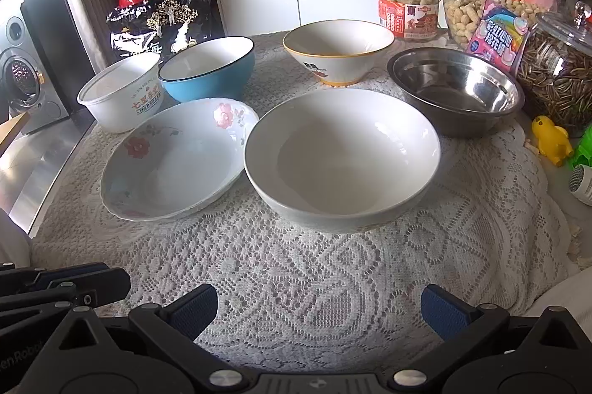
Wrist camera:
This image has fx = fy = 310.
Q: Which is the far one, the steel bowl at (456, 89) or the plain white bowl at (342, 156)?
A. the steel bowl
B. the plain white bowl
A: A
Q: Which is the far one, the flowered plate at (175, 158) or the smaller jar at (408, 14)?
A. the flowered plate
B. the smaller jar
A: B
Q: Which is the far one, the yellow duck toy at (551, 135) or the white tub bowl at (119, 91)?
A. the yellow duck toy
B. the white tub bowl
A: B
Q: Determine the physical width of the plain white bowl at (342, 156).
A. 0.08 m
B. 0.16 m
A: B
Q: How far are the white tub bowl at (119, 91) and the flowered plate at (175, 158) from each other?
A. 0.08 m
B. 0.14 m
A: B
